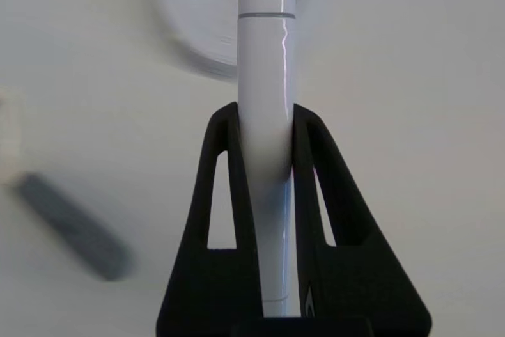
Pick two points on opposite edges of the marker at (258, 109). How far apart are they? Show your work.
Actual span ~ 1.5 cm
Endpoints: (238, 109), (293, 109)
Apparent span = 293 - 238 = 55 px
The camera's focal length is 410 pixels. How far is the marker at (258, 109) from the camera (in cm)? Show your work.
Distance = focal length * actual span / apparent span = 410 * 1.5 / 55 = 11.2 cm
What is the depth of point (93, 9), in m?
0.274
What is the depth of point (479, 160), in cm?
29.6
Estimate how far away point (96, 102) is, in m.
0.269
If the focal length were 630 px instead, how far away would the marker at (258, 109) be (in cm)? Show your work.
Distance = focal length * actual span / apparent span = 630 * 1.5 / 55 = 17.2 cm
